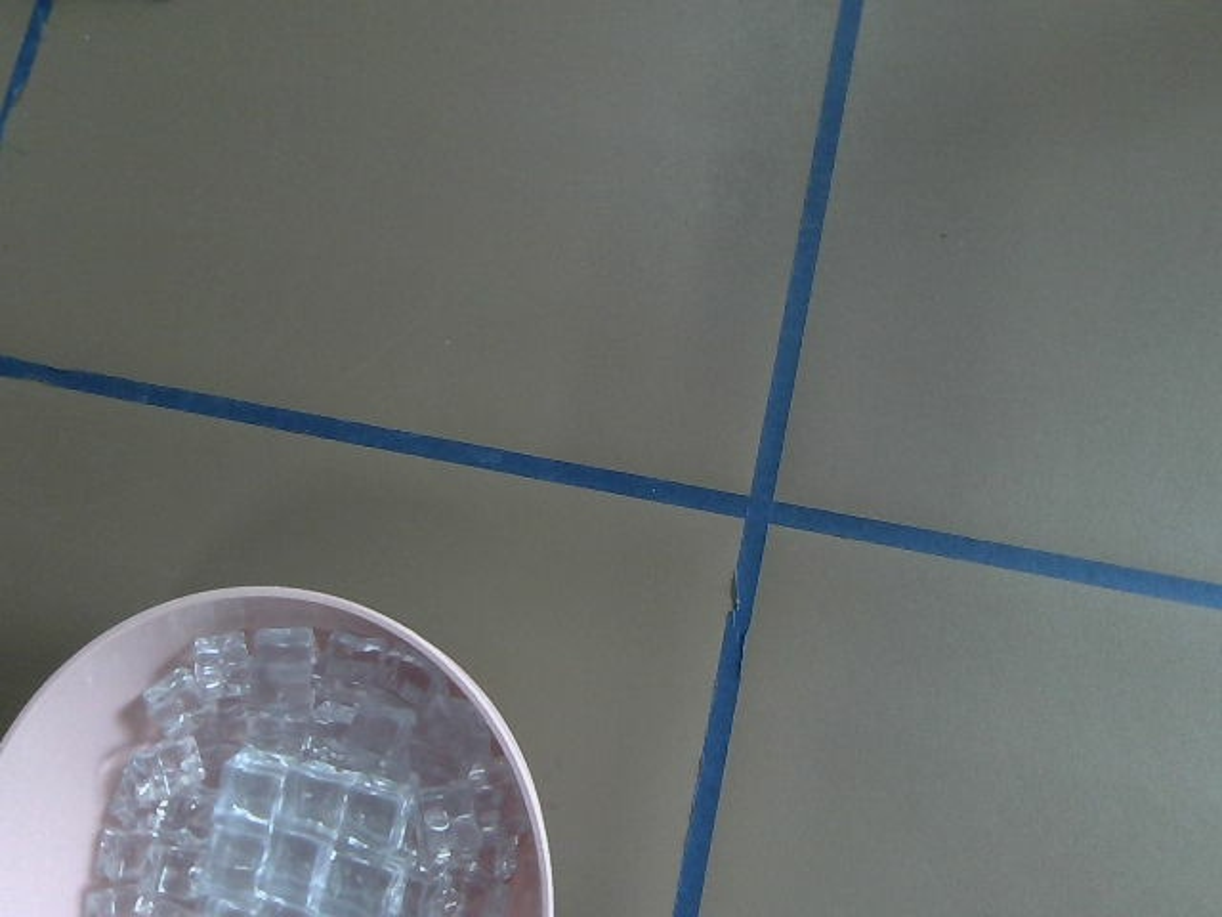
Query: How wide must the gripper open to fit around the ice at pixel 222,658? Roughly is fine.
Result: roughly 2 cm
